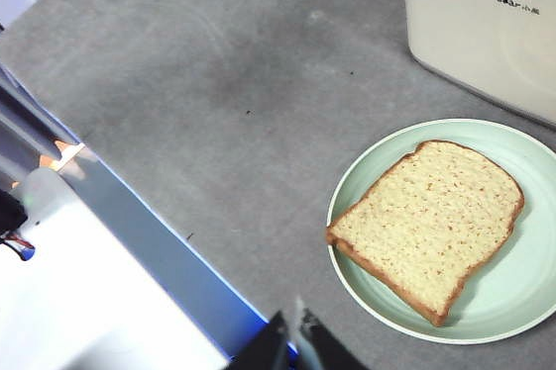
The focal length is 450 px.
Operator: Cropping away the half of the image without the part of the mint-green plate at (529, 278), which half would be kept, left or right?
Robot: right
Operator: With the least rotation, the arm should get the mint-green plate at (529, 278) off the edge of the image. Should the camera yaw right or left?
Robot: left
